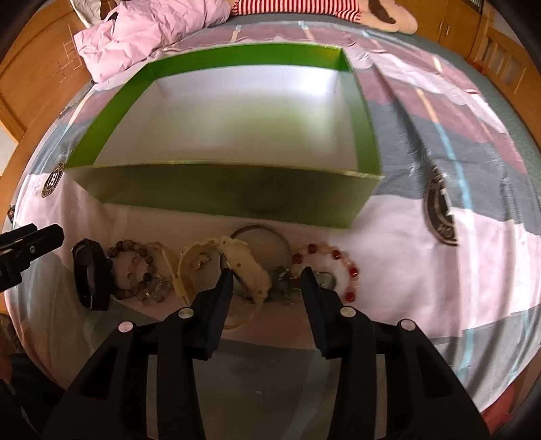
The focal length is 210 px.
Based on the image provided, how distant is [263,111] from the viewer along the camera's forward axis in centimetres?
22.6

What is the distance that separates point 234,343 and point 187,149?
197mm

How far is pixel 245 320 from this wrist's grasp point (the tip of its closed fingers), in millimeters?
40

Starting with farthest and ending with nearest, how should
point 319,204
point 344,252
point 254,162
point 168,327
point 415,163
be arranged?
1. point 415,163
2. point 344,252
3. point 319,204
4. point 254,162
5. point 168,327

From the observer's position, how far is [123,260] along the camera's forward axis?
16.3 centimetres

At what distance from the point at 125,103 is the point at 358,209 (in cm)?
29.5

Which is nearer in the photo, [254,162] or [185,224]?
[254,162]

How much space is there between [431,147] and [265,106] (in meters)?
0.22

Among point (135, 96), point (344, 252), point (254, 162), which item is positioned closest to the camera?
point (254, 162)

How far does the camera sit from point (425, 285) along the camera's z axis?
0.442 ft

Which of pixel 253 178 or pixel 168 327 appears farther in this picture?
pixel 253 178

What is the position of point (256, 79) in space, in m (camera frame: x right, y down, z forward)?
(-0.014, -0.192, 0.235)

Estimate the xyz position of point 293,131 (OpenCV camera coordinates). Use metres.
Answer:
(0.029, -0.096, 0.209)

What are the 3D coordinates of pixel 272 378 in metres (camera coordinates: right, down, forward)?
(0.004, 0.113, 0.120)

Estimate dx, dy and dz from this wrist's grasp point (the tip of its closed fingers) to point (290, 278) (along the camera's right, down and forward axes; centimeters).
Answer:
(1.6, 0.3, 1.2)

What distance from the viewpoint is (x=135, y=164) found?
0.11 metres

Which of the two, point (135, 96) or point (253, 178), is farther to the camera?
point (135, 96)

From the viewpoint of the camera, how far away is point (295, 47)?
0.605ft

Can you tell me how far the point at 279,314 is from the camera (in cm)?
14.0

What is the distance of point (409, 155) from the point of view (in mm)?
186

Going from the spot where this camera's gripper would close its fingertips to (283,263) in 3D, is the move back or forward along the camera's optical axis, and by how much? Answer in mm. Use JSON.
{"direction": "forward", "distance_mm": 26}

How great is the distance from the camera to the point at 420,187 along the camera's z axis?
16.9 centimetres

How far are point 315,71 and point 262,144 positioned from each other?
131 mm

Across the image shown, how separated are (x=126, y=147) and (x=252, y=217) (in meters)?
0.20

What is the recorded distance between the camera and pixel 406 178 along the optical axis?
6.94 inches

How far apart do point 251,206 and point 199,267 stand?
6.2cm

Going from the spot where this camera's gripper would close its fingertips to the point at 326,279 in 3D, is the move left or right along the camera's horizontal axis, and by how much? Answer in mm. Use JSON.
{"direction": "right", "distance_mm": 43}
